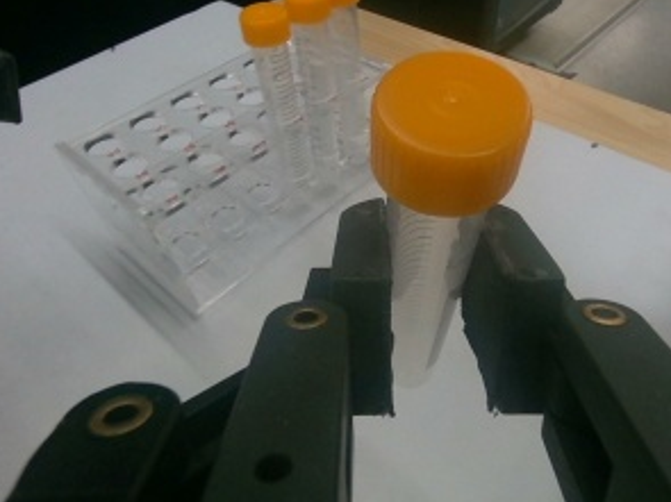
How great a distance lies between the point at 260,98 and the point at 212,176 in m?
0.07

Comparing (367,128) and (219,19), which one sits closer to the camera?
(367,128)

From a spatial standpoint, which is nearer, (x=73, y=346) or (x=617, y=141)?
(x=73, y=346)

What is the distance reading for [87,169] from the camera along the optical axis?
0.24m

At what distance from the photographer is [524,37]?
5.791ft

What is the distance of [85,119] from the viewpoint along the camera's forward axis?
0.40 metres

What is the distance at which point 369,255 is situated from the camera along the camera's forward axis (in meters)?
0.08

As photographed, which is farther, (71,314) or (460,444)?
(71,314)

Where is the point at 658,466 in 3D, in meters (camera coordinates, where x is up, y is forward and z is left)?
(-0.020, 0.043, -0.030)

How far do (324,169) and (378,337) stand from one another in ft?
0.73

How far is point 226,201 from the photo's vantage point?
24.6cm

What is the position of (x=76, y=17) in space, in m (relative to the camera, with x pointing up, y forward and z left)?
(0.339, 0.752, 0.371)

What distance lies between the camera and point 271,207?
270 mm

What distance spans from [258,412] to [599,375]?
0.04 meters

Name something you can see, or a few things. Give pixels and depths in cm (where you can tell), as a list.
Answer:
- clear rack (183, 191)
- tube (426, 282): 8.2 cm

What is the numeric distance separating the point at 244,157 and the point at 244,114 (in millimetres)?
34

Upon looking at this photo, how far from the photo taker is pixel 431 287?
3.29 inches

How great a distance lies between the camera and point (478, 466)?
0.654 ft
